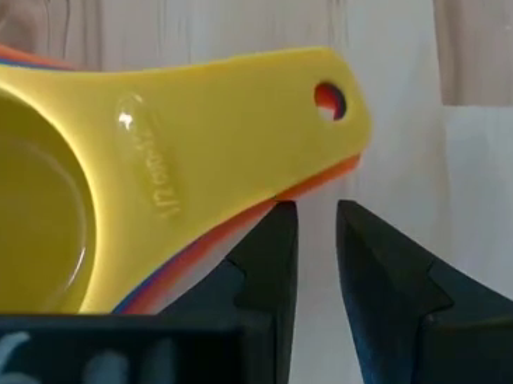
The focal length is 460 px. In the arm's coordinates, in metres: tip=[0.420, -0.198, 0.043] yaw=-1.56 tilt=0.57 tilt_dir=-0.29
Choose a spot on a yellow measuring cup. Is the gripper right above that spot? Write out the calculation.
Yellow measuring cup: pixel (28, 181)
Spot straight below the gripper: (281, 226)
Gap right in the image ≈ -0.078 m
Gap up in the image ≈ 0.013 m
Image right, in the arm's axes = (cos(yaw), sin(yaw)) = (cos(-1.56), sin(-1.56)) = (0.011, -1.000)
Image up, in the arm's axes = (-sin(yaw), cos(yaw)) = (1.000, 0.011)
Move = gap right × image right + gap up × image up = -0.078 × (0.011, -1.000) + 0.013 × (1.000, 0.011) = (0.012, 0.078) m
Target = tip + move = (0.420, -0.198) + (0.012, 0.078) = (0.432, -0.120) m
Distance to move = √(0.012² + 0.078²) = 0.079 m
Lined up (within 0.02 m)? 0.079 ≥ 0.02, so no
